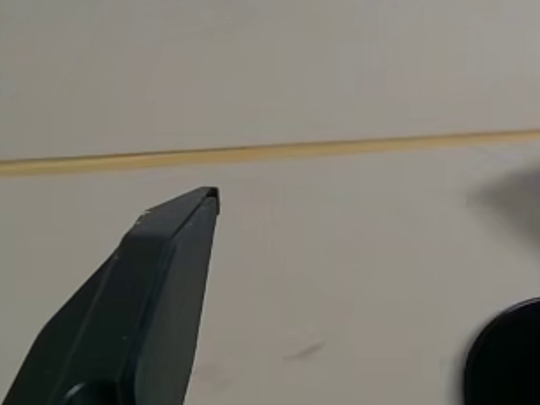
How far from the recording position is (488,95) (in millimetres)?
523

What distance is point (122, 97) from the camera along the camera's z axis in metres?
0.539

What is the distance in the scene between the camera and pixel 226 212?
0.426 metres

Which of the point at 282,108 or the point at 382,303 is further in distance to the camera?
the point at 282,108

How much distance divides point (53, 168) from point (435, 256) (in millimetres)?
254

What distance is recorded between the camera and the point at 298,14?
2.131ft

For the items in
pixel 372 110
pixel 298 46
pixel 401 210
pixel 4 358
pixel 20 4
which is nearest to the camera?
pixel 4 358

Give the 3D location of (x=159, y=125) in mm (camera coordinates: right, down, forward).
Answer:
(-78, -55, 506)

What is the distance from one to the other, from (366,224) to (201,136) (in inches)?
5.69

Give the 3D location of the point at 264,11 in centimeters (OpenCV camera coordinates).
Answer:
(-0.4, -18.1, 65.8)

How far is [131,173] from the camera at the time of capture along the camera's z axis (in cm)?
46.1

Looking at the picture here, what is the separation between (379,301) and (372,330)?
2.0 cm

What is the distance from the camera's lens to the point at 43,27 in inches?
25.20

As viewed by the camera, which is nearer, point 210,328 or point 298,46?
point 210,328

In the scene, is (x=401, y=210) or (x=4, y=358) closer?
(x=4, y=358)

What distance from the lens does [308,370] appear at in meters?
0.330

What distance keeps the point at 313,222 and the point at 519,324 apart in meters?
0.227

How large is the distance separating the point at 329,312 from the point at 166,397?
0.879 ft

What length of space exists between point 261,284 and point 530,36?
38.1 centimetres

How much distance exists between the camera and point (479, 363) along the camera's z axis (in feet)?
0.627

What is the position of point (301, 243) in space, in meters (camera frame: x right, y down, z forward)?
(0.019, 0.024, 0.401)

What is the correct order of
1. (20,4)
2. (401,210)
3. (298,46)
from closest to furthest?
1. (401,210)
2. (298,46)
3. (20,4)

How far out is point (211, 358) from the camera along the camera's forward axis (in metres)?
0.339
